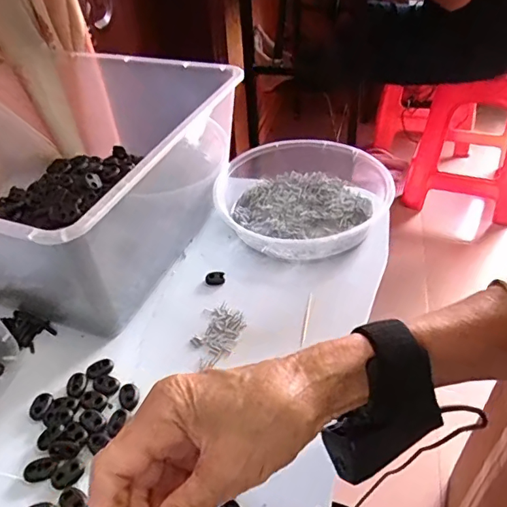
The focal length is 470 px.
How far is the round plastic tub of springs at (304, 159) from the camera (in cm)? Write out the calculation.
Edges: (212, 195), (395, 195)
Physical span ≈ 19.8 cm
Span in pixels = 395 - 212 = 183 px
Distance = focal length × physical span / span in pixels = 470 × 19.8 / 183 = 50.9 cm
